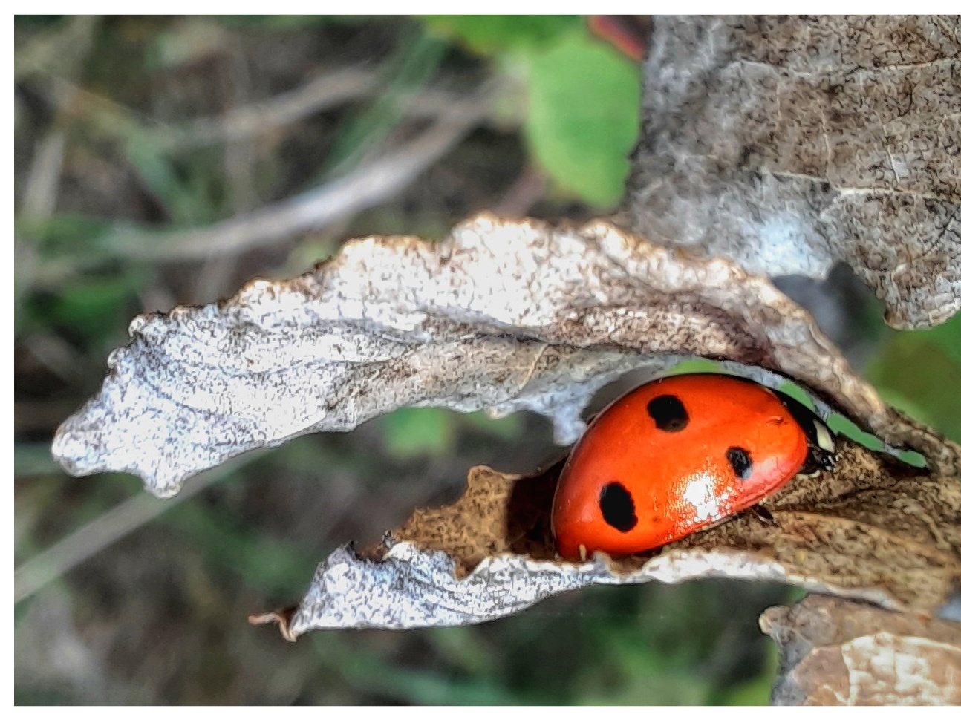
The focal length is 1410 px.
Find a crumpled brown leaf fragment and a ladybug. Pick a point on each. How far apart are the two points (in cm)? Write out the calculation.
Crumpled brown leaf fragment: at (431, 344), depth ~ 3.5 cm
Ladybug: at (681, 461), depth ~ 4.0 cm
Offset across the image ~ 0.7 cm
Depth offset = 4.0 - 3.5 = 0.5 cm
Straight-line distance = sqrt(offset across the image**2 + depth offset**2) = sqrt(0.7**2 + 0.5**2) = 0.9 cm
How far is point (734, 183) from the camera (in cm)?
4.0
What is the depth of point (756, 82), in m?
0.038
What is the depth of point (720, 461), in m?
0.040
